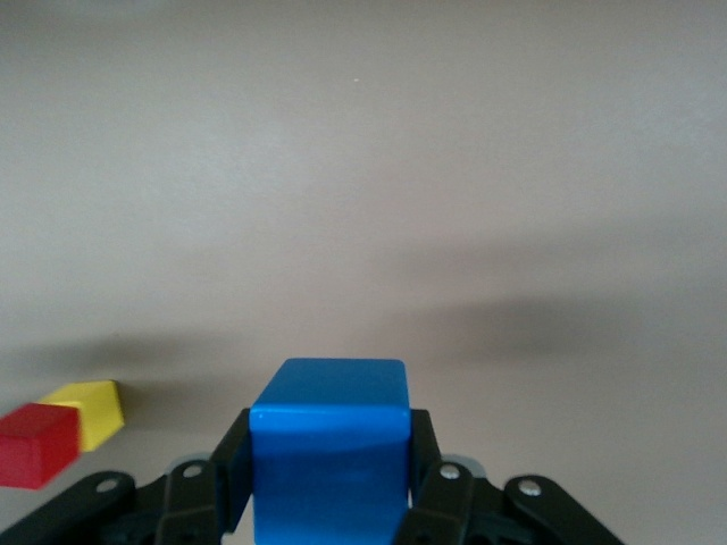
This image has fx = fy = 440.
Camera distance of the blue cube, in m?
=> It's 0.134 m away.
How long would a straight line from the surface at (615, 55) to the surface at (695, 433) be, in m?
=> Roughly 0.348 m.
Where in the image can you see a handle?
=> I don't see the handle anywhere in the frame.
